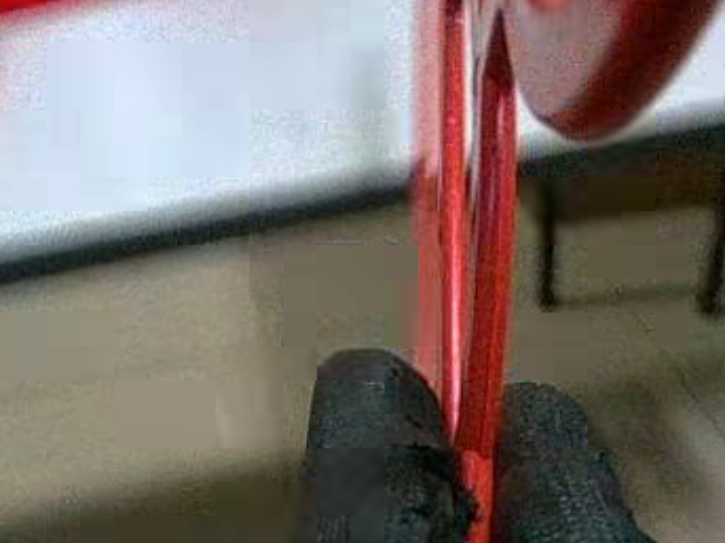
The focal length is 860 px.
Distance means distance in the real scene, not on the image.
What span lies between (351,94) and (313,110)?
0.016 metres

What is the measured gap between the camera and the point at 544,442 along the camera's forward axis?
0.076m

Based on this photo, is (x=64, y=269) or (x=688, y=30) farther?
(x=64, y=269)

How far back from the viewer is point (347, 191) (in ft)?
0.858

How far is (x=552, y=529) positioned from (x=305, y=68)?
28.3cm

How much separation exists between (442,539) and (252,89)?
0.275 m

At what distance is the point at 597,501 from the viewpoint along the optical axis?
0.068 m

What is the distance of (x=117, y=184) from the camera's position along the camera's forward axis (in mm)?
272

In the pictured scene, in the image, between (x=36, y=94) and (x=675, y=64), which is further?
(x=36, y=94)

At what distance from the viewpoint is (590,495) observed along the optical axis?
0.069 meters

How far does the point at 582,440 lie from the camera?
0.077 m

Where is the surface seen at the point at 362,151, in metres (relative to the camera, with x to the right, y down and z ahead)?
(0.000, -0.037, 0.271)

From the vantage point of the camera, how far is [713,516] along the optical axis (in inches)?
38.42

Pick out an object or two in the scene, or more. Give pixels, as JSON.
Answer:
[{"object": "red hanger", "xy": [468, 157]}]

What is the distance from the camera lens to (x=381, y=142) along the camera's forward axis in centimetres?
27.4

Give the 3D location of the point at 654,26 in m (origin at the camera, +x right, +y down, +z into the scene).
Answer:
(0.018, -0.015, 0.052)

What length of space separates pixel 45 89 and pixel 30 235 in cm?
10.7
